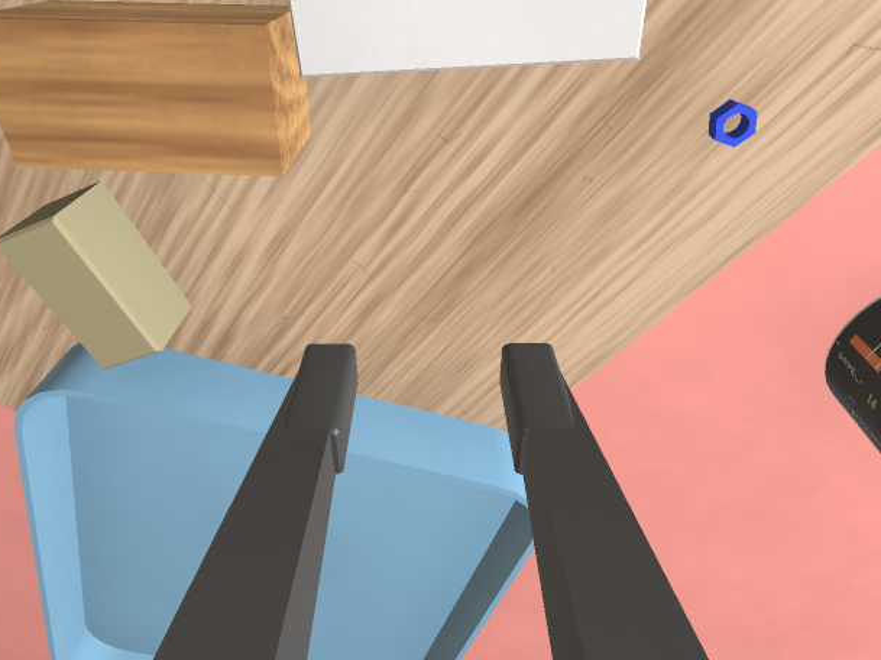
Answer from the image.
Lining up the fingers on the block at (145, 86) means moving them 7.9 cm to the left and 2.2 cm up.
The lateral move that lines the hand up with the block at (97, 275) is 11.8 cm to the left.
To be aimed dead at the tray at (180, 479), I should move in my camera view down.
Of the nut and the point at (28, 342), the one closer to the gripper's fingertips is the nut.
